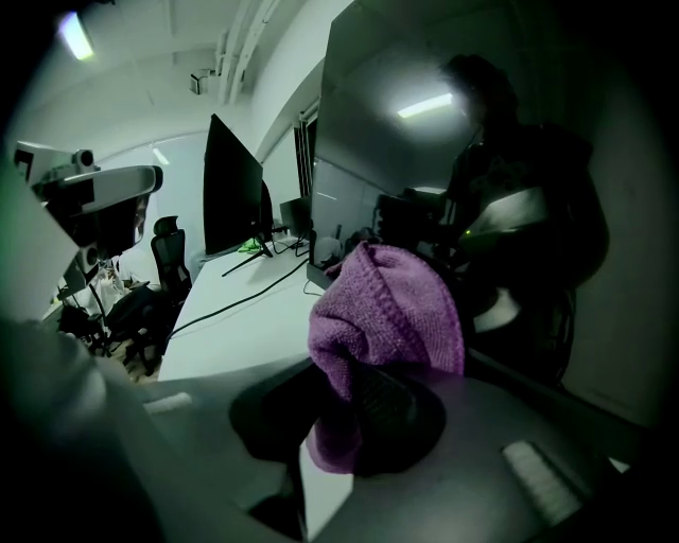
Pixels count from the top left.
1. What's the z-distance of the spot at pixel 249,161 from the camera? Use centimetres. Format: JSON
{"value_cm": 55.3}
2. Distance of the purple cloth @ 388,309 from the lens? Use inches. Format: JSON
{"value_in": 3.2}
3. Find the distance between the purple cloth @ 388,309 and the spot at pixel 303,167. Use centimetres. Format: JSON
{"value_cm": 150.1}
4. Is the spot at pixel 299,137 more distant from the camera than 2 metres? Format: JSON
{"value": false}
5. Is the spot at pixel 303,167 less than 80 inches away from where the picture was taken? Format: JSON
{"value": true}
